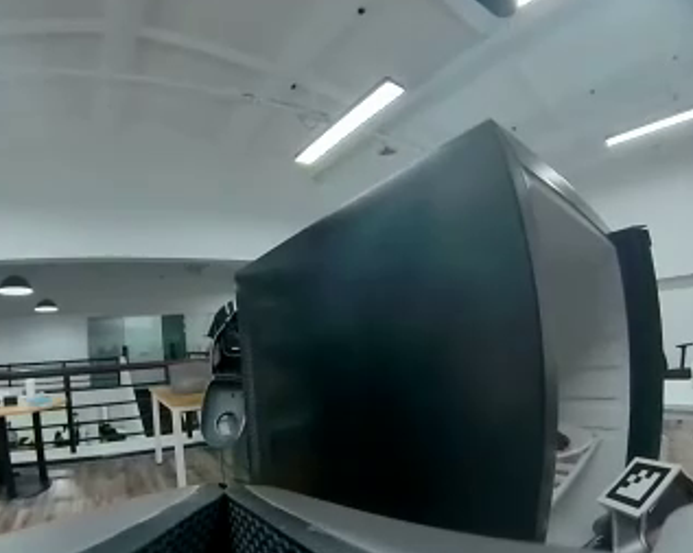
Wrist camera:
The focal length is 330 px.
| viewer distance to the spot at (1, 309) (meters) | 2.74 |
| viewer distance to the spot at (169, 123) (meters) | 3.24 |
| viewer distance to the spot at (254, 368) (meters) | 0.37 |
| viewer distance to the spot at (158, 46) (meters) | 2.38 |
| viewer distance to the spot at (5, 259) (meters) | 2.10 |
